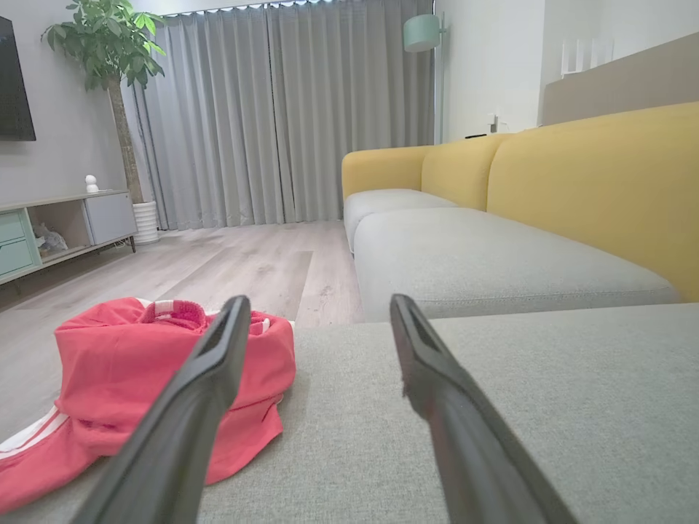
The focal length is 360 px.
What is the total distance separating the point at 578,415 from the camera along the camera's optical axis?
0.932 feet

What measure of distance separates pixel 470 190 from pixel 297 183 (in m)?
2.189

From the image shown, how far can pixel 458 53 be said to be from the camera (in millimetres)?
2862

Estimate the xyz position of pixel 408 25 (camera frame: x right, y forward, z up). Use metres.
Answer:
(0.468, 2.960, 1.912)

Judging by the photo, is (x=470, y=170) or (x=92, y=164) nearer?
(x=470, y=170)

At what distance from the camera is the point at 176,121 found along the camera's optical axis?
344.8 centimetres

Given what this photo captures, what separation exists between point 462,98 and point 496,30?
24.29 inches

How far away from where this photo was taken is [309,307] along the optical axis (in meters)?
1.507

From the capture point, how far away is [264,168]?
360.2 centimetres

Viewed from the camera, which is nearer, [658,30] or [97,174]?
[658,30]

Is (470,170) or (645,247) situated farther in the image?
(470,170)

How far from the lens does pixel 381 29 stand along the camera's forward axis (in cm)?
339.4

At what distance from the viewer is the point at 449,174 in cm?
216.7

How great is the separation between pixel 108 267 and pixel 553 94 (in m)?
2.754

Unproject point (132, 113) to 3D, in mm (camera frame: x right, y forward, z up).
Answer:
(-2138, 3359, 1469)

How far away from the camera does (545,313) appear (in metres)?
0.511

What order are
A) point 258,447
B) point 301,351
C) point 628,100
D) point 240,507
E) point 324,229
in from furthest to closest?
point 324,229 → point 628,100 → point 301,351 → point 258,447 → point 240,507

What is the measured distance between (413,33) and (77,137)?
9.042ft

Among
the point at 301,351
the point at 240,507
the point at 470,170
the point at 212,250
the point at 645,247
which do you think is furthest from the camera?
the point at 212,250

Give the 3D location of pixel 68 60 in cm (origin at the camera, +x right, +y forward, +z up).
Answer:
(-211.7, 250.5, 154.0)

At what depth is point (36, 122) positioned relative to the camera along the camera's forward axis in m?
2.174

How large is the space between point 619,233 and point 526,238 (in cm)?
20.3

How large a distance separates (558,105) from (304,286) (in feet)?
4.686
